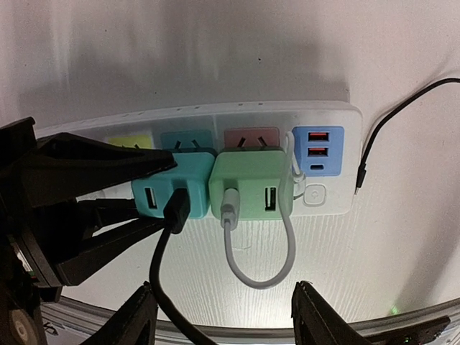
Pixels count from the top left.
Prompt: Which way would a fan aimed from the teal plug @ (152,190) at the white power strip @ (321,194) push the air, left or right as seen by the camera?
Response: right

Prompt: If the camera were centred on the teal plug @ (152,190) and should pan to centre the white power strip @ (321,194), which pan direction would be an error, left or right?
Response: left

